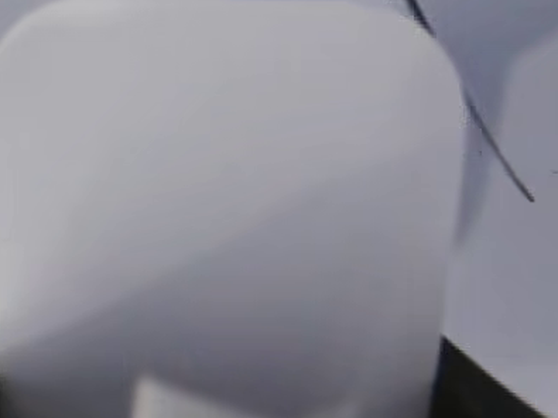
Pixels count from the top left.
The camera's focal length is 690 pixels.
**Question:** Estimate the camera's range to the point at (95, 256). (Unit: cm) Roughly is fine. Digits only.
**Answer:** 9

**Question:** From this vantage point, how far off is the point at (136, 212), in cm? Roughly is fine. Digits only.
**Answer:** 9

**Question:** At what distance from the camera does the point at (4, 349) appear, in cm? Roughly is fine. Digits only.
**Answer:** 9

